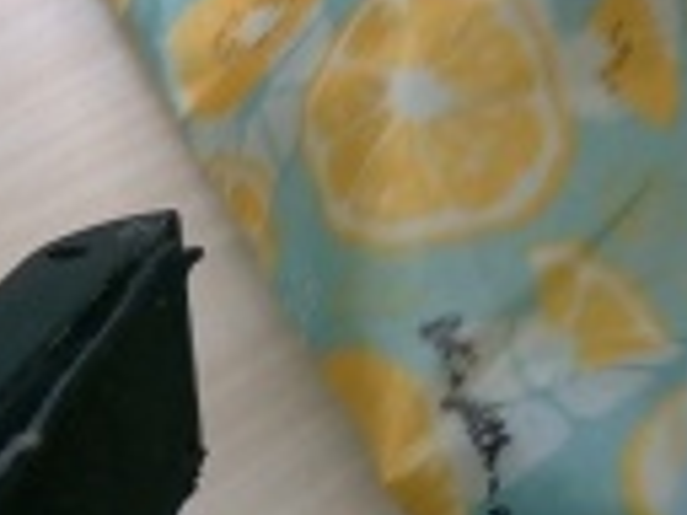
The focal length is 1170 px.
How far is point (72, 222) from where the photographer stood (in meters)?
0.253

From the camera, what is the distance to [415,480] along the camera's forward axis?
175 millimetres

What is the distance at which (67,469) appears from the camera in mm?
78

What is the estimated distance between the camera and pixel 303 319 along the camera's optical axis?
0.206 meters

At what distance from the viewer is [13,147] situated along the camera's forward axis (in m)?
0.269

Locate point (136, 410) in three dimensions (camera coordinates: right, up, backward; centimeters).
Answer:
(-1.4, -1.1, -8.8)

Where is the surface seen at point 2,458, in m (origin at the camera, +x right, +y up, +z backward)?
(-0.019, -0.012, -0.072)

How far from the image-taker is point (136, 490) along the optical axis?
89mm

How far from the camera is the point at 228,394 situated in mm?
223

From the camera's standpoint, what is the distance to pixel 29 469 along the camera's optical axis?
0.074 meters

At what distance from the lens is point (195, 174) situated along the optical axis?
9.95 inches
